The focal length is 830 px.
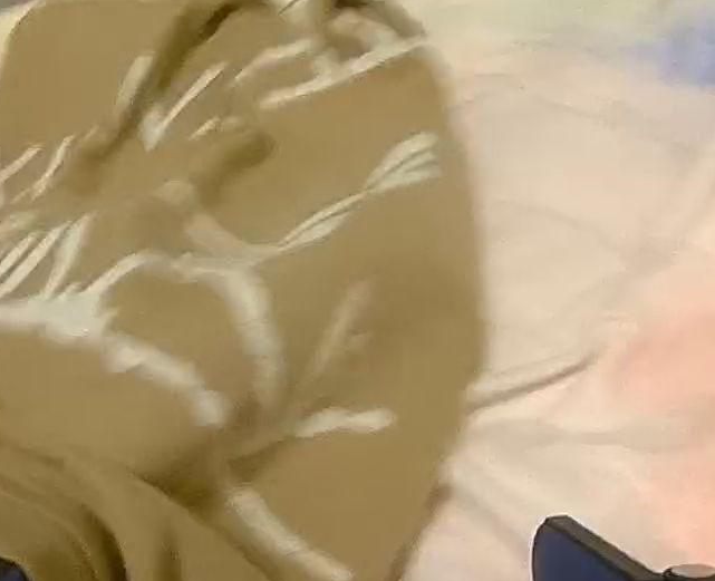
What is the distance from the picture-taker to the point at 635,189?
291 millimetres

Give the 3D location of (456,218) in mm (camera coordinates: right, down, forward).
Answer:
(34, -25, 279)

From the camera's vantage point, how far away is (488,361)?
0.245m

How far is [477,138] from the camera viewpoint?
0.335m

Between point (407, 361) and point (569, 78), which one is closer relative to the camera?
point (407, 361)

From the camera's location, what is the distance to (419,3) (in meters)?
0.447

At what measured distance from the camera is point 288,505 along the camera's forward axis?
0.200m

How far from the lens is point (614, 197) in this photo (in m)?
0.290

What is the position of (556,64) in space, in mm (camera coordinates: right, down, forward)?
(93, -106, 368)

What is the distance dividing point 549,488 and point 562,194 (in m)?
0.126

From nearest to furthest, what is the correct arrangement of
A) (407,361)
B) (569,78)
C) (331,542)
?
(331,542) → (407,361) → (569,78)

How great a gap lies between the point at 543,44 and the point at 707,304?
0.613 feet

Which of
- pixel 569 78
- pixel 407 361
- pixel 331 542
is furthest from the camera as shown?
pixel 569 78

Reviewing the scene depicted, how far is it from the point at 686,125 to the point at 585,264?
9.4 centimetres

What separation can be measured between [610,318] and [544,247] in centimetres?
4.0

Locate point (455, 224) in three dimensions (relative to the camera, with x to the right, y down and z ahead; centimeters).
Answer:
(3.3, -2.2, 27.7)

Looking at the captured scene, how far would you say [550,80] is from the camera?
1.176 feet

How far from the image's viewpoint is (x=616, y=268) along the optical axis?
0.264 m

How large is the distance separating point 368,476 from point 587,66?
235 mm

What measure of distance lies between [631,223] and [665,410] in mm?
82

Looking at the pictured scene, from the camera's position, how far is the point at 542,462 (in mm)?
217

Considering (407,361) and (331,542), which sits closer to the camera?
(331,542)
